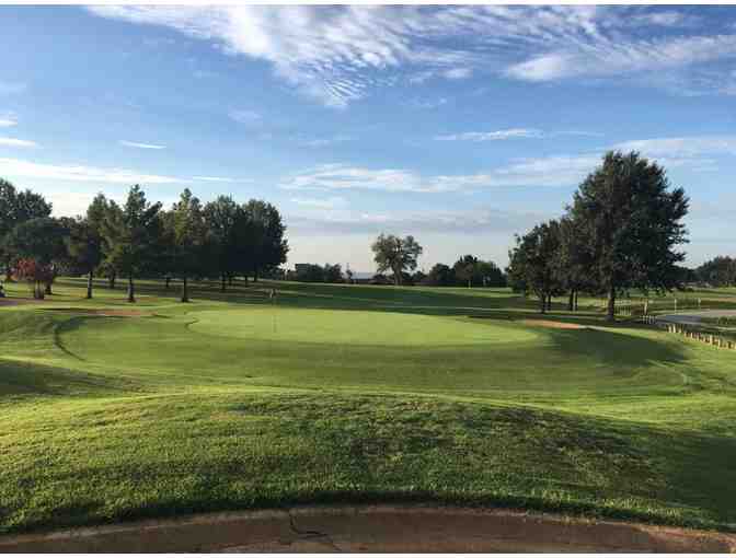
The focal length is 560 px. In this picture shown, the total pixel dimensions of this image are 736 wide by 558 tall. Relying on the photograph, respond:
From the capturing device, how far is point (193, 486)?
589cm

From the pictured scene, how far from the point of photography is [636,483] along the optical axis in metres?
6.85

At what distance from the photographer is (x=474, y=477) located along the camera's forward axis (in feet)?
21.5

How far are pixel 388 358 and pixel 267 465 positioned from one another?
12670mm

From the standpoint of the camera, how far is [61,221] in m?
78.4

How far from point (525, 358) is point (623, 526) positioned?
1451 centimetres

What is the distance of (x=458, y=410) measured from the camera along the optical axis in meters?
9.12

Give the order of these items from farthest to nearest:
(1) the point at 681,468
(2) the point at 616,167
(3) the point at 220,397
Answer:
1. (2) the point at 616,167
2. (3) the point at 220,397
3. (1) the point at 681,468

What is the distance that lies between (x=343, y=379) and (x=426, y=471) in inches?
379

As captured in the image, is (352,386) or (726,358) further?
(726,358)

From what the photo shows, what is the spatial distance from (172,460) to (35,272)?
182ft

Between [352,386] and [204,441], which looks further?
[352,386]

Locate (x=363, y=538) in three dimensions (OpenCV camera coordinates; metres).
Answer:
(-0.05, 2.53, 5.45)

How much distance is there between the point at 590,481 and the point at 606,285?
44.3m

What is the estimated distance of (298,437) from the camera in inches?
290

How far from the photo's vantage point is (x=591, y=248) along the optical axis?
47406 millimetres

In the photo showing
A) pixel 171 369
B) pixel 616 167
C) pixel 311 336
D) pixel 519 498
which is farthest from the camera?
pixel 616 167

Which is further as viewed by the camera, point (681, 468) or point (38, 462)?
point (681, 468)

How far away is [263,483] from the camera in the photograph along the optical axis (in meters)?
6.08

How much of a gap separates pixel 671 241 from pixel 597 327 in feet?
46.2

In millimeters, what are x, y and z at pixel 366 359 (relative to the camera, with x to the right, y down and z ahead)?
(-55, 2696, 18734)

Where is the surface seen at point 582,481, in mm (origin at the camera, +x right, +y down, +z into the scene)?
(2575, 2443, 6727)

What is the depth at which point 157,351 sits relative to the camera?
19.8 metres
